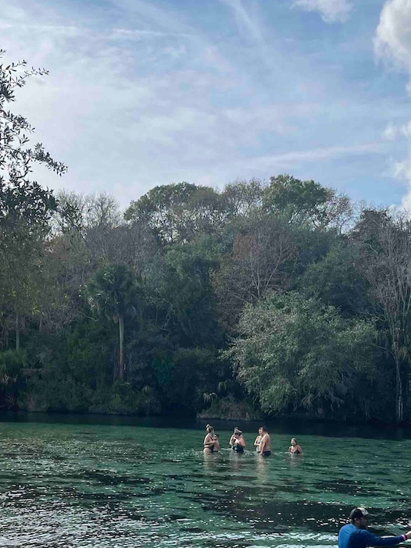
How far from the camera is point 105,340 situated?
72.2m

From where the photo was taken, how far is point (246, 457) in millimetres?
35228

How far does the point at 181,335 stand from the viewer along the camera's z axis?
2868 inches

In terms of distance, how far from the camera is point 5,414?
218 ft

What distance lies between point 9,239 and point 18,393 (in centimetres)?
6055

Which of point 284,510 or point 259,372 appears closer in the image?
point 284,510

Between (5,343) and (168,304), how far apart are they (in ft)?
51.8

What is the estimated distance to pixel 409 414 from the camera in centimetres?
6134

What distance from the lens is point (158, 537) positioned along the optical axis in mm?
18659

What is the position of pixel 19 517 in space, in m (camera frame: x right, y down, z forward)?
(-5.03, 6.62, 20.93)

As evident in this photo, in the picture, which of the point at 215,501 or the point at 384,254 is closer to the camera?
the point at 215,501

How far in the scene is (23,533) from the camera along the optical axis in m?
18.8

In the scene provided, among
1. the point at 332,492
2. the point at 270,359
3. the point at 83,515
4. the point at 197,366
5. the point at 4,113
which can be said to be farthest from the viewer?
the point at 197,366

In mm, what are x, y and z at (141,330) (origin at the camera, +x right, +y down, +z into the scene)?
(-5747, 5173, 71606)

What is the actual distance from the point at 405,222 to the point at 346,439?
2674 centimetres

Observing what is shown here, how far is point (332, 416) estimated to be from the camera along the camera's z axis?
203 ft

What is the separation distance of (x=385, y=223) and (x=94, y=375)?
2874 centimetres

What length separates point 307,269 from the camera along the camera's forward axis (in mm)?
66247

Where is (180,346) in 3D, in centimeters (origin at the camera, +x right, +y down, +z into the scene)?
(-224, 661, 7193)

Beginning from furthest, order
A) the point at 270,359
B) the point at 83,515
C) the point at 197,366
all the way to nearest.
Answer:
1. the point at 197,366
2. the point at 270,359
3. the point at 83,515

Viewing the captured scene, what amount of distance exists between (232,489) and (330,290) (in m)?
40.1

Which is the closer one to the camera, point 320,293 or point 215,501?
point 215,501

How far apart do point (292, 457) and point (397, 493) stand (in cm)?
934
